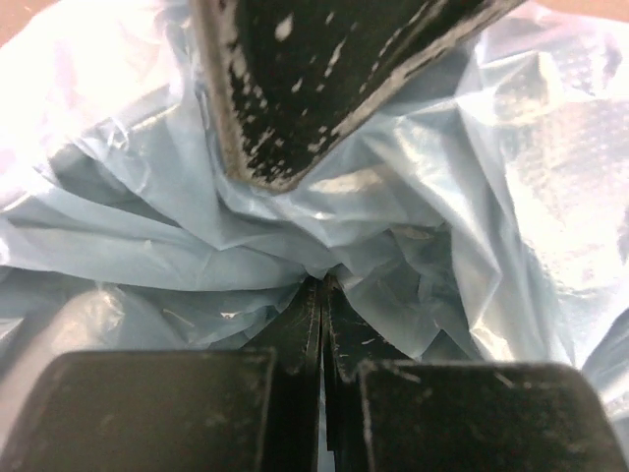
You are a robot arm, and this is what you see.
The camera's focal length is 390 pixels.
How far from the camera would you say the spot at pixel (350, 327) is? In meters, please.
about 0.093 meters
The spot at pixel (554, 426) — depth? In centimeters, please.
about 3.0 centimeters
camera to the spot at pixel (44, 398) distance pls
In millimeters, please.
about 32 millimeters
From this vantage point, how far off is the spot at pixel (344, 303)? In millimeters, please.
about 113 millimeters
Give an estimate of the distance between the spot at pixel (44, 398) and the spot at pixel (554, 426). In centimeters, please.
about 4.2 centimeters
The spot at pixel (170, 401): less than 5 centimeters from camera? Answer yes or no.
yes
